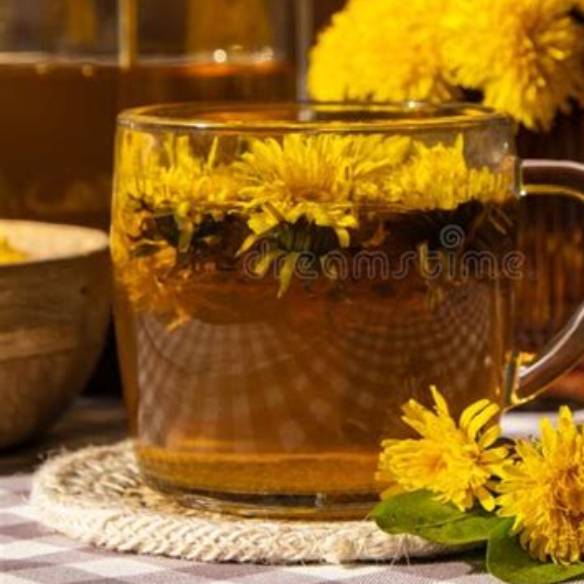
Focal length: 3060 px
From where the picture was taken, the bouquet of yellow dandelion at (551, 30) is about 30.9 inches away.
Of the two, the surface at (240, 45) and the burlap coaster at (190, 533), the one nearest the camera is the burlap coaster at (190, 533).
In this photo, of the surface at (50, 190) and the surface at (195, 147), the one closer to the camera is the surface at (195, 147).
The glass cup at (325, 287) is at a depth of 26.3 inches.
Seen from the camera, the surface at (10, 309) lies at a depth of 29.4 inches.
